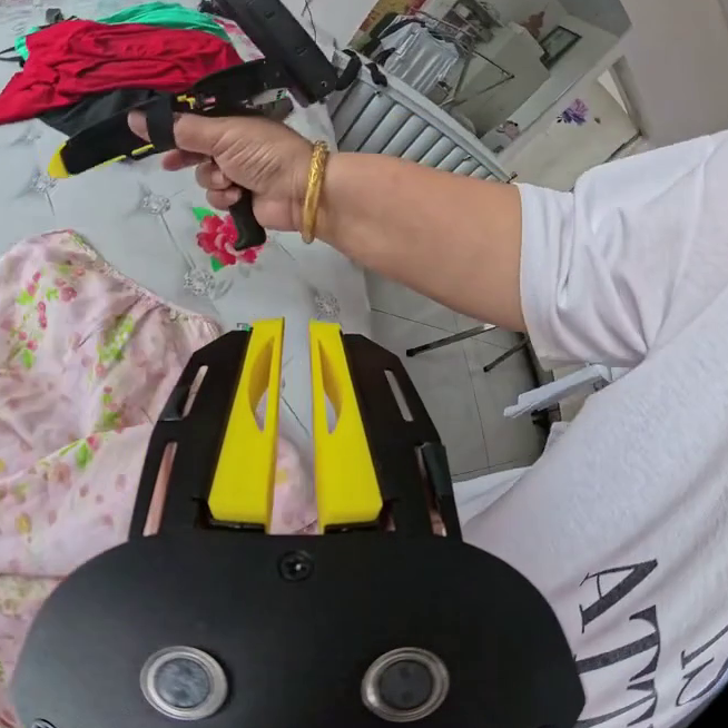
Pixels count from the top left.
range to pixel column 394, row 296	1754 mm.
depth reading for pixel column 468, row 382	1952 mm.
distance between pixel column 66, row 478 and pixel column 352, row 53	1498 mm.
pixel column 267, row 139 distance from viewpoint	160 mm.
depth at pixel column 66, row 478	139 mm.
